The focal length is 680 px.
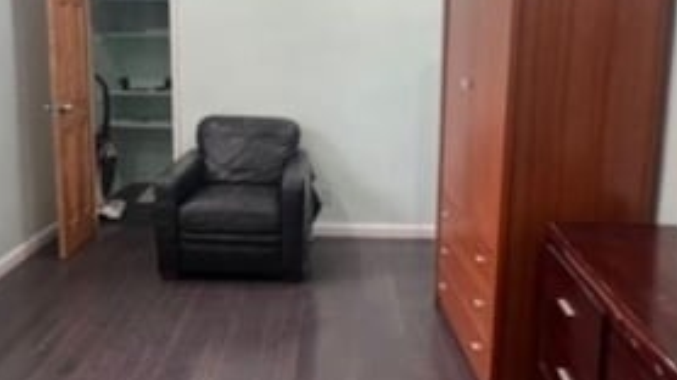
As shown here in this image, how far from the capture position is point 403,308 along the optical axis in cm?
365

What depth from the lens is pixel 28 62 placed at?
422 centimetres

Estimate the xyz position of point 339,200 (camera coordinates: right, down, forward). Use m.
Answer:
(0.00, 0.06, 4.84)

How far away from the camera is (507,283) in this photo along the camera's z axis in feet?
8.24

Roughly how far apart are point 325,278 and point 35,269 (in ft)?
5.70

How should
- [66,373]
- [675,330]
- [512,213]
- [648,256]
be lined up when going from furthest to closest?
[66,373] > [512,213] > [648,256] > [675,330]

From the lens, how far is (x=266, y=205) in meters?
3.87

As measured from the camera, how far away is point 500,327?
2.58m

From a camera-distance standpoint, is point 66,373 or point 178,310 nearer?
point 66,373

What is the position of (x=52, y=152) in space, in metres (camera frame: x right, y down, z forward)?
(-1.96, -0.27, 4.60)

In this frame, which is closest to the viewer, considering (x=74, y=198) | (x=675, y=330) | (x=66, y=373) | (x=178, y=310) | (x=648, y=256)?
(x=675, y=330)

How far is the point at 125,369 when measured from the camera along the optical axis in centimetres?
295

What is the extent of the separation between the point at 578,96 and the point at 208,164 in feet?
8.85

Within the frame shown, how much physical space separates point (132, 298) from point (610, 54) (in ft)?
8.76

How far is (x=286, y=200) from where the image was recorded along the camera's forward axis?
3.79m

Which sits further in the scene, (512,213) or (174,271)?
(174,271)

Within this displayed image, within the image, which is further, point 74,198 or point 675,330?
point 74,198

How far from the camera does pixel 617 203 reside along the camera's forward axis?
2.42 meters

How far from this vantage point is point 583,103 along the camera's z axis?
2.34 meters

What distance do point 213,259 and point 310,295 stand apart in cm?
60

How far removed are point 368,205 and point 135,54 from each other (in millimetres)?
2234

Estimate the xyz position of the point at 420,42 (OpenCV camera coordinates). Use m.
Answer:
(0.54, -1.00, 4.54)

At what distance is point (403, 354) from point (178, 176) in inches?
65.1
